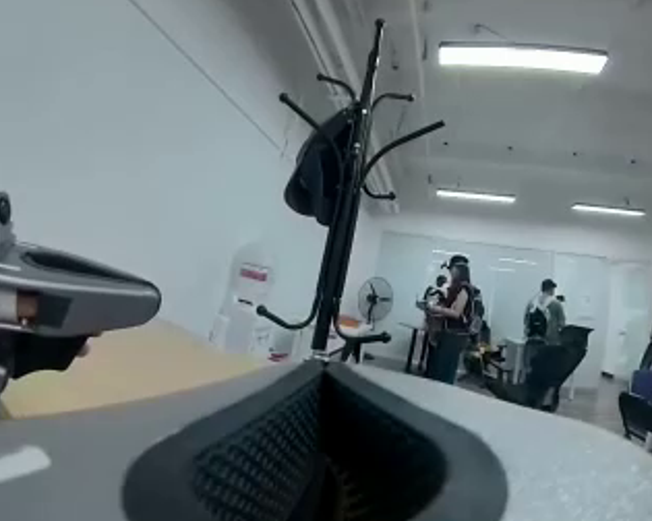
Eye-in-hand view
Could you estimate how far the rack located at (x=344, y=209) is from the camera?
The rack located at (x=344, y=209) sits about 25.8 inches away.

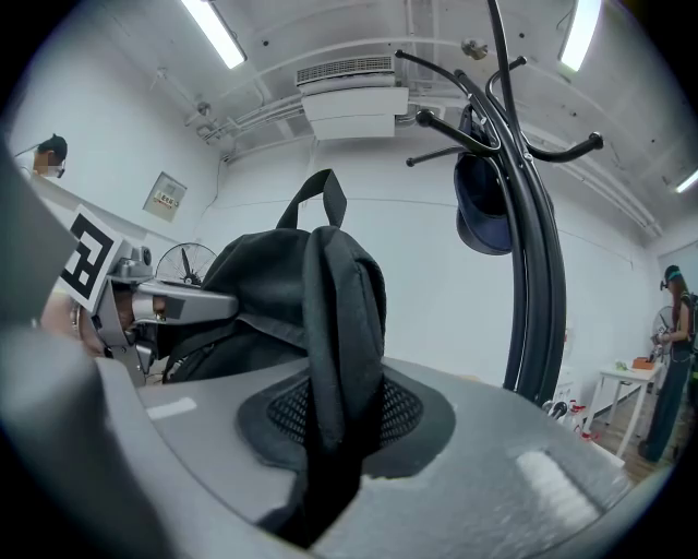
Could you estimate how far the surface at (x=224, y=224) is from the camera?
The surface at (x=224, y=224) sits about 74.7 inches away.

